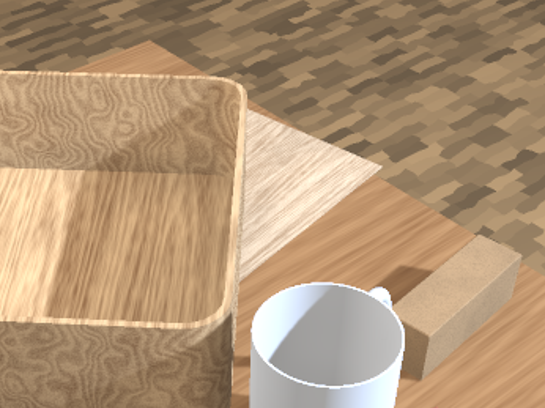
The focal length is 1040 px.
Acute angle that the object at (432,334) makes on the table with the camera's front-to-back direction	39°
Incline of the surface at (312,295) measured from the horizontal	90°
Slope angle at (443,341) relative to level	90°
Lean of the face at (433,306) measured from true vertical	90°
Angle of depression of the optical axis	36°
